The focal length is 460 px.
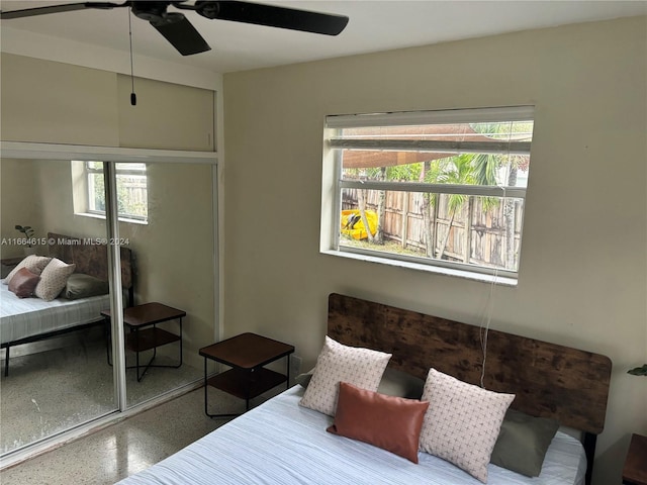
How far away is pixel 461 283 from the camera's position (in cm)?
261

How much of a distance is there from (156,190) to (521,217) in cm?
248

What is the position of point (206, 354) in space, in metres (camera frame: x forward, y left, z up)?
(3.19, 0.82, -0.78)

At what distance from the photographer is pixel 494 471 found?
6.93 ft

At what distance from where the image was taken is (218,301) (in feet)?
12.8

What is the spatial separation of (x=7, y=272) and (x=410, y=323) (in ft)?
7.95

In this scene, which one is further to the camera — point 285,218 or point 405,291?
point 285,218

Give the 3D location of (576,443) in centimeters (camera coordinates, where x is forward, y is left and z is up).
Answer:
(228, -126, -100)

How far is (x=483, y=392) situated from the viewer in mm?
2260

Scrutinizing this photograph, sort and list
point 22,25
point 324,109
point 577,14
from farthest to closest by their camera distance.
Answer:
point 324,109 > point 22,25 > point 577,14

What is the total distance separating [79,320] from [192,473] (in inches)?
63.9

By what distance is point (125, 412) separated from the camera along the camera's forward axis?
333 cm

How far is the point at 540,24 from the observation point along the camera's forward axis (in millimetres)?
2180

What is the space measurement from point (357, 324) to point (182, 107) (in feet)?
6.76

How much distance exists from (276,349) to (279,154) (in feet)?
4.66

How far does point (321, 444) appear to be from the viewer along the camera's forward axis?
2285mm

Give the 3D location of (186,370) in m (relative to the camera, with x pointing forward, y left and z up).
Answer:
(3.82, 1.15, -1.07)

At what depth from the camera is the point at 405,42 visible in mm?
2541

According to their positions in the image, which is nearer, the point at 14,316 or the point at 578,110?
the point at 578,110

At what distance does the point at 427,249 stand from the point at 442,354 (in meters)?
0.66

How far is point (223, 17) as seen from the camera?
1.36 meters

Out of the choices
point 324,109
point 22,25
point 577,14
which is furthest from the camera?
point 324,109
